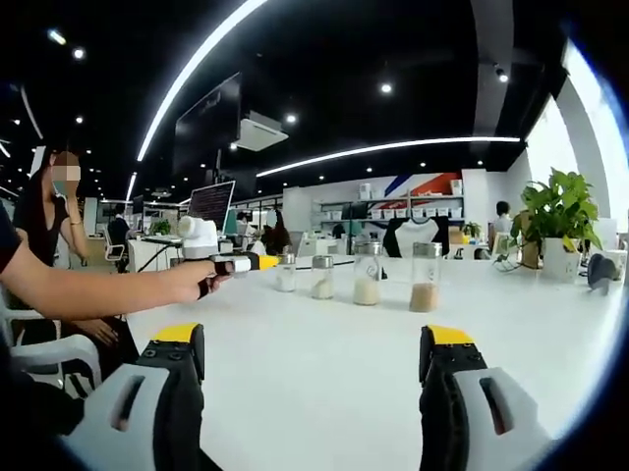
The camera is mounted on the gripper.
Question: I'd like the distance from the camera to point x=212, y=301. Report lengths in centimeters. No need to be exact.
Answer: It's roughly 36 centimeters from the lens.

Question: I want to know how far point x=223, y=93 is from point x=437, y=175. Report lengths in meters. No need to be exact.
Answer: Around 5.19 meters.

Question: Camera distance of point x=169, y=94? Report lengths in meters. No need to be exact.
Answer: Estimated at 1.59 meters.

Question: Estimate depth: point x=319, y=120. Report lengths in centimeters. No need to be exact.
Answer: Approximately 337 centimeters.

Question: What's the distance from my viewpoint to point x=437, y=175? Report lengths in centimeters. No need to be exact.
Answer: That's 439 centimeters.

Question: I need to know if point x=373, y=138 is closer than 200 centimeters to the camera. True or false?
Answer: false

